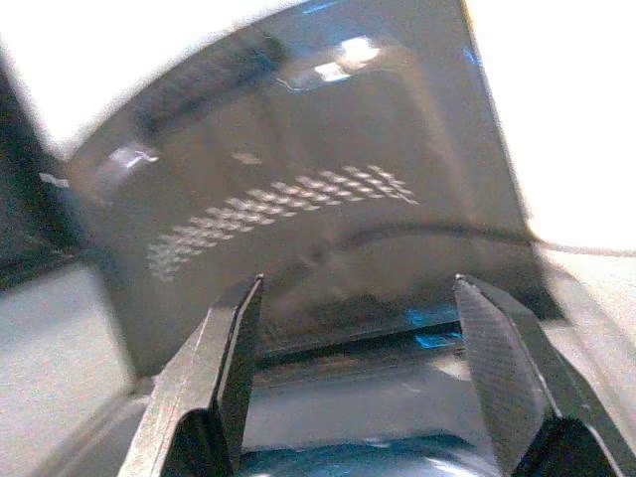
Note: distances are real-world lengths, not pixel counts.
**Question:** How far apart, point to point, are point x=348, y=333 and point x=454, y=113? Round it.
**Answer:** ~8 inches

**Question:** Find the depth of point x=348, y=333. Round it.
**Answer:** ~14 inches

**Question:** For this image, determine the depth of point x=443, y=378. Round it.
**Answer:** ~12 inches

